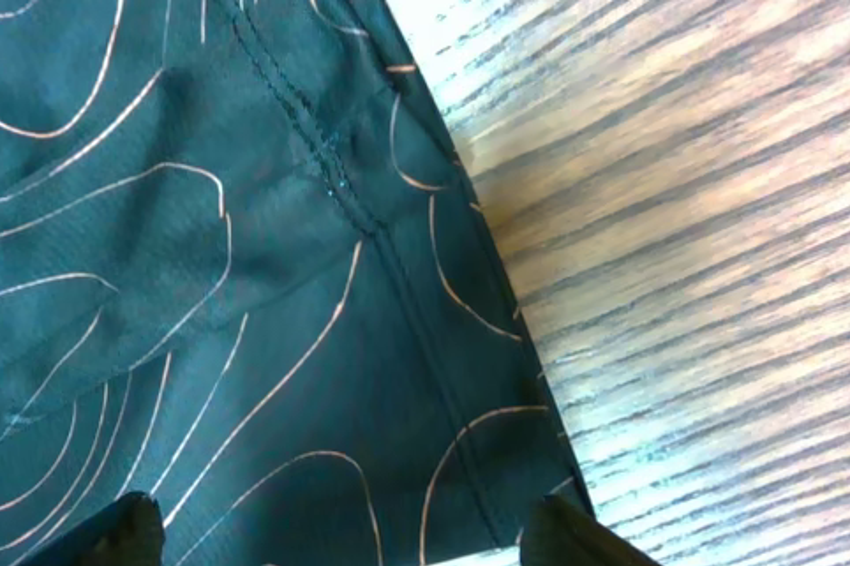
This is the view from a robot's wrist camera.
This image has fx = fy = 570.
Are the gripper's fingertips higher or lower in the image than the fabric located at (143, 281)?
lower
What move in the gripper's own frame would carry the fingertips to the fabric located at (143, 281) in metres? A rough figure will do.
0.05m to the left; 0.02m up; 0.05m forward
